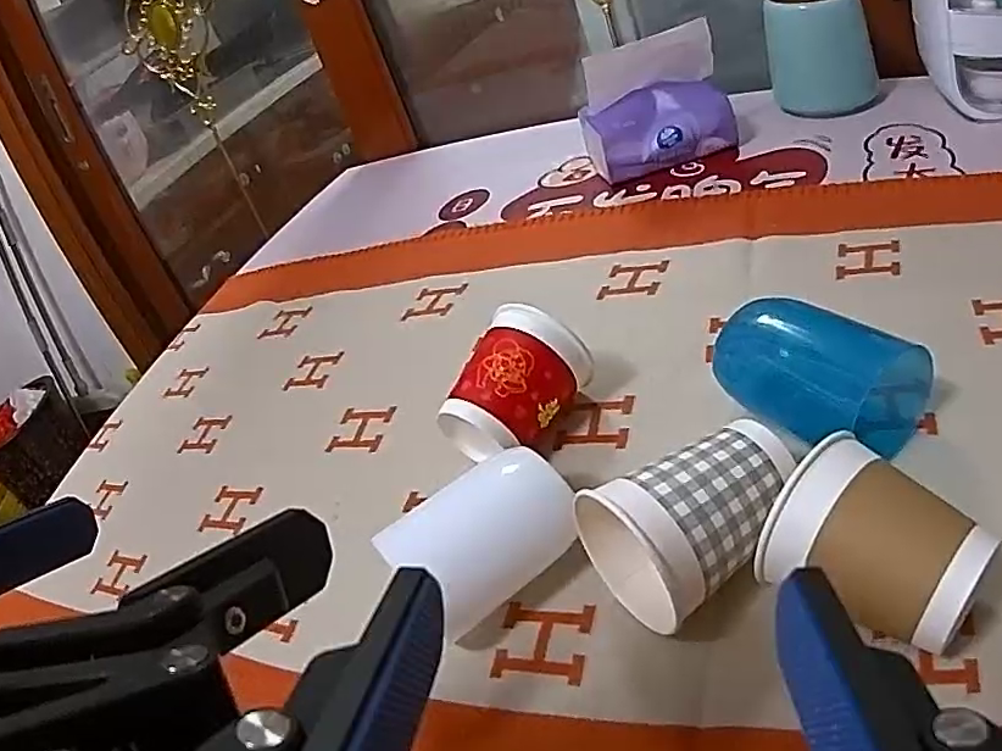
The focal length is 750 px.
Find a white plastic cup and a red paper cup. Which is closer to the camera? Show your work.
White plastic cup: at (494, 526), depth ~ 33.3 cm
Red paper cup: at (528, 366), depth ~ 41.0 cm
Compare the depths: 33.3 < 41.0
Answer: white plastic cup
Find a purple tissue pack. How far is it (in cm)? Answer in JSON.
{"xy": [663, 123], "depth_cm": 66.0}
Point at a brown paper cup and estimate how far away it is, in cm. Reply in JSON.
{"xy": [900, 552], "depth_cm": 25.7}
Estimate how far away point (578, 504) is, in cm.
32.2
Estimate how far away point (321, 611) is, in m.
0.379
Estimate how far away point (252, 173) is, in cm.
109.3
